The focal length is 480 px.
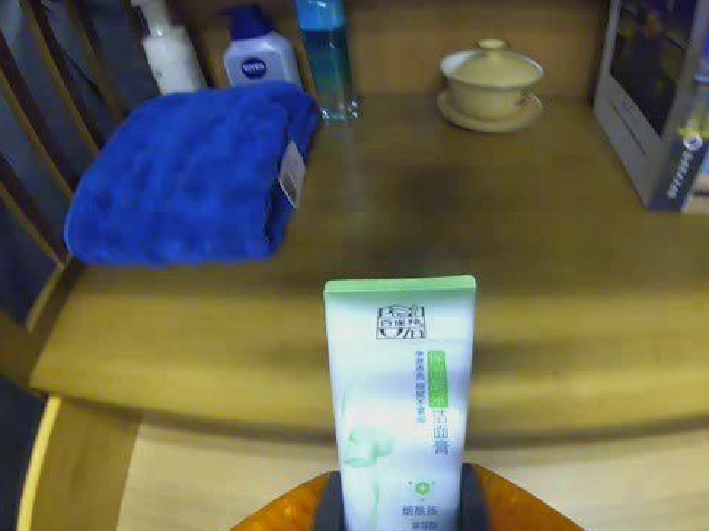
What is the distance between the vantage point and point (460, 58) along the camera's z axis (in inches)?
15.88

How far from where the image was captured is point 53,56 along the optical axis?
0.294m

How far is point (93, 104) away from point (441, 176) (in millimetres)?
323

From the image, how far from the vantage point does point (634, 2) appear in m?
0.282

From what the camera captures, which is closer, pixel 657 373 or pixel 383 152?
pixel 657 373

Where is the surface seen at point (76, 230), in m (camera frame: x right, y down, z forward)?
(-0.223, -0.035, 0.335)

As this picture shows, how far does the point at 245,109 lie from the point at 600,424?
364mm

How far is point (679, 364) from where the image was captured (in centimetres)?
23.4

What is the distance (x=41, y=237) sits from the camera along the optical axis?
31.7 centimetres

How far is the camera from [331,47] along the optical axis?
0.390m

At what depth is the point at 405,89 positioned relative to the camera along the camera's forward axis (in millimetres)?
476

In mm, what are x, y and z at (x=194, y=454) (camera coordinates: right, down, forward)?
(-145, 187, 373)

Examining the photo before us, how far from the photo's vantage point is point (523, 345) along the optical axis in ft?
0.870

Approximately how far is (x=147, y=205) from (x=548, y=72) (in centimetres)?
40.8

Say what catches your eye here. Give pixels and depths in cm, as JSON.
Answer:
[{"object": "wooden table", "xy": [622, 300], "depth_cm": 27.3}]

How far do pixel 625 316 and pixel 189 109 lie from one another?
1.310 feet

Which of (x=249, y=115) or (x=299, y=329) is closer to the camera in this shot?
(x=299, y=329)

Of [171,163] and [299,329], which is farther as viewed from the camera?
[171,163]
